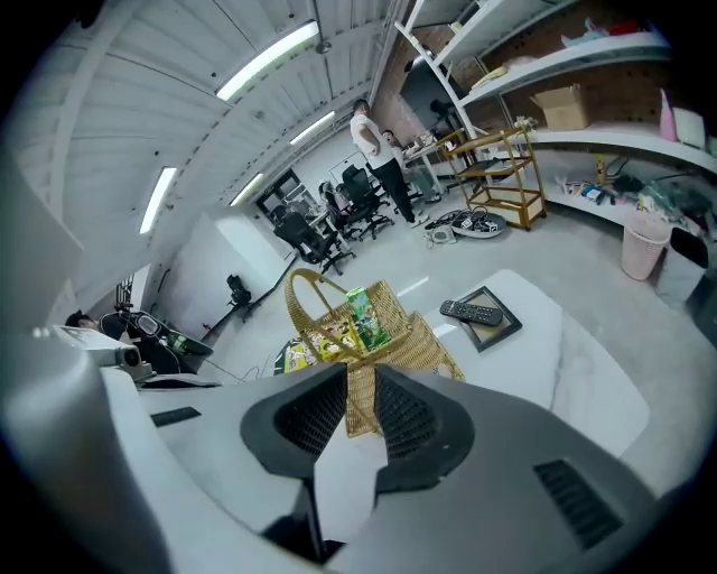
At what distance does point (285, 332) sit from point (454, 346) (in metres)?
2.047

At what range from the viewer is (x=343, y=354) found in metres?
0.242

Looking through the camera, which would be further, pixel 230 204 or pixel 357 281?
pixel 230 204

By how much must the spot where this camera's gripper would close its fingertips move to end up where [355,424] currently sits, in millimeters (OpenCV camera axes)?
(-6, 251, 191)

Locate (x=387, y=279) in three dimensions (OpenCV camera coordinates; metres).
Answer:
(0.235, -0.016, 1.542)

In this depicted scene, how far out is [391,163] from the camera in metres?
1.638

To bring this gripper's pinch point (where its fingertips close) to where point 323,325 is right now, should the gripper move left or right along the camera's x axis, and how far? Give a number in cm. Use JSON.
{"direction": "left", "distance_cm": 7.3}

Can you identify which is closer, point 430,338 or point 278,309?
point 430,338

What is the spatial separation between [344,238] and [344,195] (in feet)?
2.813

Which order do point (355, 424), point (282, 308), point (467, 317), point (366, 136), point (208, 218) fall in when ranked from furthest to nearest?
point (208, 218), point (282, 308), point (366, 136), point (467, 317), point (355, 424)

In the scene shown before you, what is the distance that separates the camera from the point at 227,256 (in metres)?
3.672

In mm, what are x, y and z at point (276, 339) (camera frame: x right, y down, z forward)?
(-1085, 733, 1955)

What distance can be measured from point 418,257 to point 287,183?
5229 mm

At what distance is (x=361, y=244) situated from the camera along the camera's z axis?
2700 millimetres

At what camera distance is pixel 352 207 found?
2909mm

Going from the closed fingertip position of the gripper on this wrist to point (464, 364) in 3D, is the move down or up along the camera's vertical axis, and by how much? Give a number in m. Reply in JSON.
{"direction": "down", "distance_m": 0.121}

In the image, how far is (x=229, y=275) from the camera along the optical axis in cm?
385.7

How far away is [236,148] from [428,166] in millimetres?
3540

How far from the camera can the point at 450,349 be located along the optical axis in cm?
34.4

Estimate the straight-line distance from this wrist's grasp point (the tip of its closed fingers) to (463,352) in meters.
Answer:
0.330

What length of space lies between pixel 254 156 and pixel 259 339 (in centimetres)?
406.2

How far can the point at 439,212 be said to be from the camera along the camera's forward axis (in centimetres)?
191.4

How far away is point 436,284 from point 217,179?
4.648m

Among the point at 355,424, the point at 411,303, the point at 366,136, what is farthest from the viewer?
the point at 366,136

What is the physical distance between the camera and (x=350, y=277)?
80.45 inches

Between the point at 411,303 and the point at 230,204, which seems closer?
the point at 411,303

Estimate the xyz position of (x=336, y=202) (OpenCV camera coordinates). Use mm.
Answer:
(-449, -1424, 2864)
